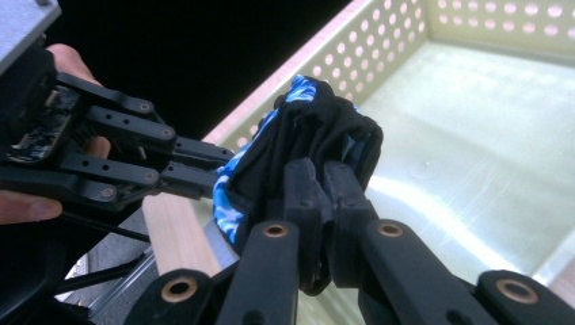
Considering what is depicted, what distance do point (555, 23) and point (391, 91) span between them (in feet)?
0.412

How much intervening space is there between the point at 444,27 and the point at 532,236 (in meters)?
0.210

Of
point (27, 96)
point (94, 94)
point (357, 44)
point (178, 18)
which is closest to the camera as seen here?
point (27, 96)

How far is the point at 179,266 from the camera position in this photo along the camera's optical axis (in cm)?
30.6

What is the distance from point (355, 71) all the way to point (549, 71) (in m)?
0.149

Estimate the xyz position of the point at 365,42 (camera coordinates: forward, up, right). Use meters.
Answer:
(0.273, 0.111, 0.073)

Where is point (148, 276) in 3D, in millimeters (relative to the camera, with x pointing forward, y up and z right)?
(1320, -517, -623)

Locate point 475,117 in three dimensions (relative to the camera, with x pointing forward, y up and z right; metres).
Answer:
(0.237, 0.037, 0.152)

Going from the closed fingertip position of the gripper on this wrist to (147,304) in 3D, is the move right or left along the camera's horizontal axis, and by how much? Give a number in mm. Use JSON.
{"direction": "left", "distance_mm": 33}

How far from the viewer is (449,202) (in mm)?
210

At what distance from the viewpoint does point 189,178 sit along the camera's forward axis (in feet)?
0.572

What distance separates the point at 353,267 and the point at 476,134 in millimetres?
206

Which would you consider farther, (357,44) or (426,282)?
(357,44)

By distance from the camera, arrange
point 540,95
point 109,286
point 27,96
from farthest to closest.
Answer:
point 109,286
point 540,95
point 27,96

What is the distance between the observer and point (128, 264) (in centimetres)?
132.2

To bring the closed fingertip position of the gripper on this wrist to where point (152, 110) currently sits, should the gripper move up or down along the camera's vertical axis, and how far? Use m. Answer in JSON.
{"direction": "up", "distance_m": 0.039}

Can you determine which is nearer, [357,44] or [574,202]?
[574,202]

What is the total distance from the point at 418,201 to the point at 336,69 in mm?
137

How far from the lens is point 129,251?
145.5cm

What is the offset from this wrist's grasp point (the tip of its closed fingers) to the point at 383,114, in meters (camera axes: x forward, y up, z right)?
(0.172, 0.053, 0.084)

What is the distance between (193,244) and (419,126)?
9.94 inches

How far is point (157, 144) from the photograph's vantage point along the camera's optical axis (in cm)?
18.2

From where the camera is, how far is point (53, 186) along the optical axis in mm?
150

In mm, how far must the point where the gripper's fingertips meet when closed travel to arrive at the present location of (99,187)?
120

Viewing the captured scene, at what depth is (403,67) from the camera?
304mm

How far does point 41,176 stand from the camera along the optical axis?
15.0 centimetres

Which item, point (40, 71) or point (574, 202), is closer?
point (40, 71)
